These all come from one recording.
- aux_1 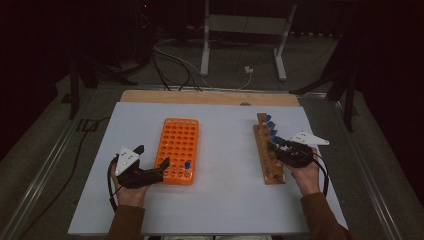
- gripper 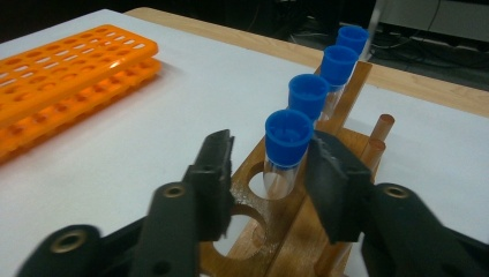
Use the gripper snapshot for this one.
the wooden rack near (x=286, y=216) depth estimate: 10.6 cm
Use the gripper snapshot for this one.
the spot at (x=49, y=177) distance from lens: 23.2 cm
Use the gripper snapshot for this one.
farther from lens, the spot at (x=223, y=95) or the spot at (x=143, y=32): The spot at (x=143, y=32)
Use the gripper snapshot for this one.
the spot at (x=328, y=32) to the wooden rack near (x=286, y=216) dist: 175.6 cm
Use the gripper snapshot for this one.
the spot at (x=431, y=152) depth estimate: 23.6 cm
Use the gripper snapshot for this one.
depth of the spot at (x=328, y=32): 161.8 cm
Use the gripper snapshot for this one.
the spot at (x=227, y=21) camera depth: 152.9 cm
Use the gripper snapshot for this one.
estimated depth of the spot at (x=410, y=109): 28.3 cm
